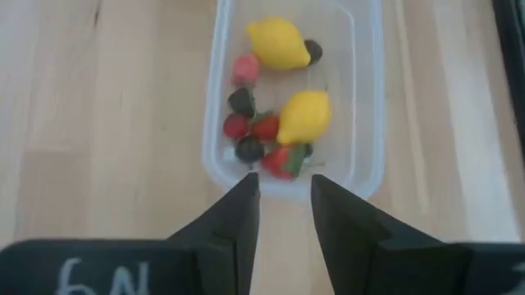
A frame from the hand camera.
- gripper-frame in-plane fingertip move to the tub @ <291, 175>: Right 1.7 cm, down 5.3 cm.
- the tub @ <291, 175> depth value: 24.1 cm.
